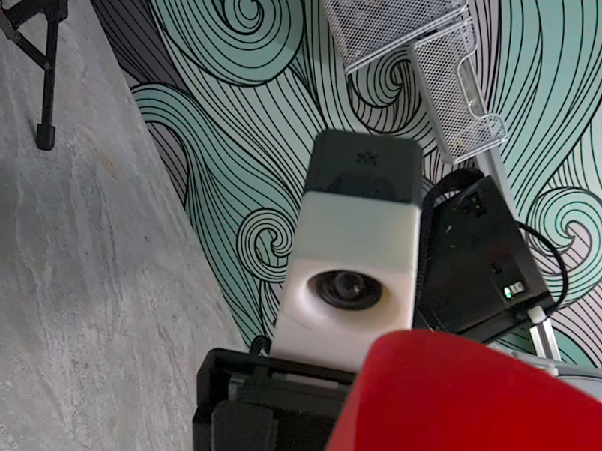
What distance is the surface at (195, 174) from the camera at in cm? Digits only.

80.0

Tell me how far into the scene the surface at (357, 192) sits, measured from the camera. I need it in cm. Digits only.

14.4

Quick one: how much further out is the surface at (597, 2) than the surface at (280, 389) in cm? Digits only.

50.7

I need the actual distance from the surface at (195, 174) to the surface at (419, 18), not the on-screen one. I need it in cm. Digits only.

37.6

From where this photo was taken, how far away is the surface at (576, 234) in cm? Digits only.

74.4

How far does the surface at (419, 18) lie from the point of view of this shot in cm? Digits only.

64.5

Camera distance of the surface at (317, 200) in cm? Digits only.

14.6

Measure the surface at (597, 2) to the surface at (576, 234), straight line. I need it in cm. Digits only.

27.9

